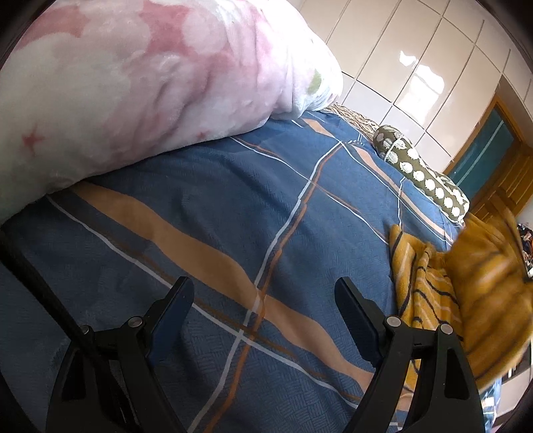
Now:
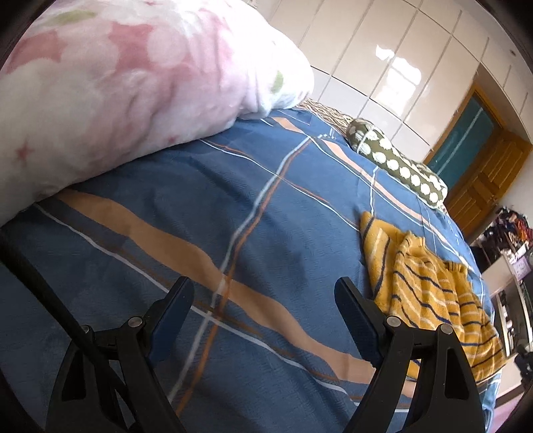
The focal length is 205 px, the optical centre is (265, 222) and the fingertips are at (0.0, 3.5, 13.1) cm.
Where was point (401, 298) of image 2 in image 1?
[422, 319]
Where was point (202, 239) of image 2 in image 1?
[234, 248]
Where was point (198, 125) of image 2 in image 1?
[232, 122]
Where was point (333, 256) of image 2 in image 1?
[364, 271]
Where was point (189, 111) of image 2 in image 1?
[223, 106]
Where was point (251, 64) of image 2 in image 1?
[288, 61]
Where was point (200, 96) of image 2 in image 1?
[236, 90]
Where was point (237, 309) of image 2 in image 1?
[273, 329]
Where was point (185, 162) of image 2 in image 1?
[215, 160]
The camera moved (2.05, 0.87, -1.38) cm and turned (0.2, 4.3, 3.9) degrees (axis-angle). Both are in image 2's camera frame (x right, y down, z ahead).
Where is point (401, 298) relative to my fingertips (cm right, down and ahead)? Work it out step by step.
Same point in image 1: (422, 319)
Lens distortion: too large to triangulate
Estimated depth ≈ 18.9 cm
Right of the camera ≈ 16.0 cm
Down from the camera ≈ 8.9 cm
From the fingertips = (right, down, depth) - fingertips = (16.0, 8.9, 18.9) - (0.0, 3.5, 13.1) = (16.0, 5.4, 5.8) cm
Between the fingers? no
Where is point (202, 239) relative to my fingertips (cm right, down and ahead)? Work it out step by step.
Same point in image 1: (234, 248)
Lens distortion: too large to triangulate
Estimated depth ≈ 17.3 cm
Right of the camera ≈ -5.6 cm
Down from the camera ≈ 1.5 cm
From the fingertips = (right, down, depth) - fingertips = (-5.6, 1.5, 17.3) - (0.0, 3.5, 13.1) = (-5.6, -2.0, 4.2) cm
Between the fingers? no
